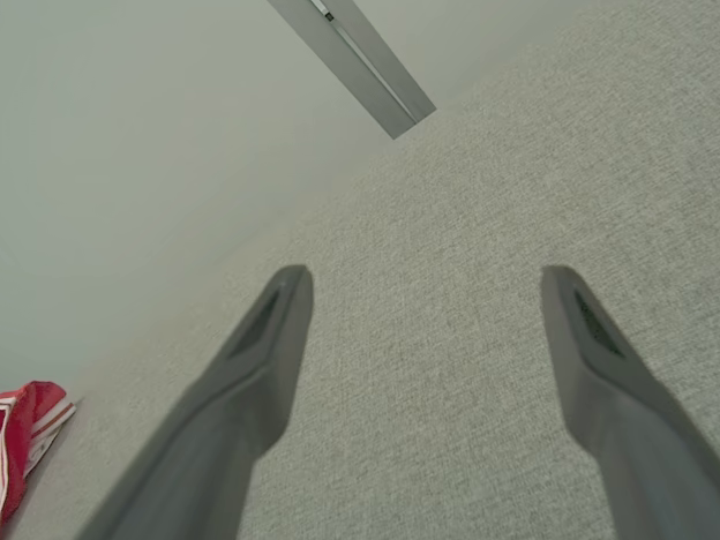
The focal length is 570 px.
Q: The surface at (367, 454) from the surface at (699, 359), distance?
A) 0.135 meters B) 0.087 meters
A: A
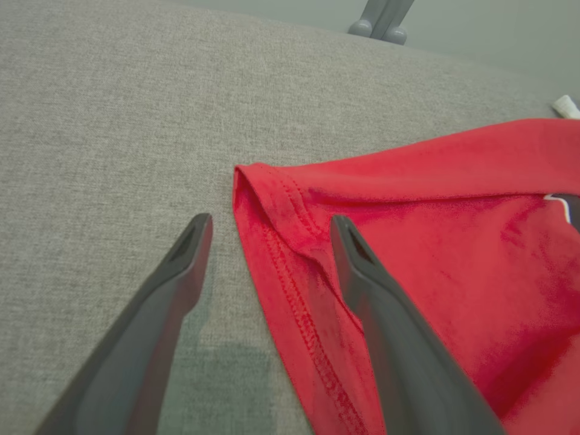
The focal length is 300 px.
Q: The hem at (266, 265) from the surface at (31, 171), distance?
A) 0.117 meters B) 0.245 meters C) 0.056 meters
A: A
